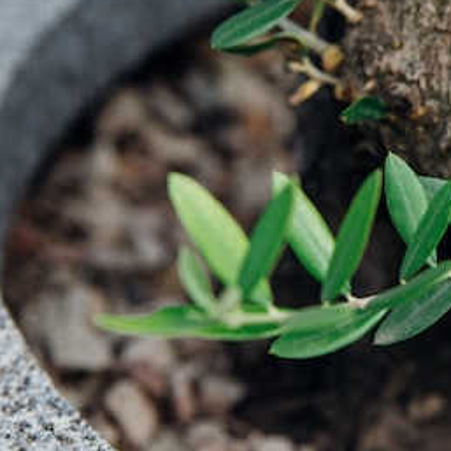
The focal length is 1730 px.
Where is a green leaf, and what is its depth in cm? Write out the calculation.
Position in the image: (183, 325)
Edges: (93, 320), (279, 330)
Apparent size = sqrt((279 - 93)**2 + (330 - 320)**2) = 186 px
Actual size ~ 4.1 cm
Distance from the camera = focal length * actual size / apparent size = 1730 * 4.1 / 186 = 38.1 cm
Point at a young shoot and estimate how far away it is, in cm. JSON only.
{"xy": [423, 234], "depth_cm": 41.5}
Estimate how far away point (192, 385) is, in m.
0.664
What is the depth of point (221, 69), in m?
0.887
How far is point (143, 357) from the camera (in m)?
0.683
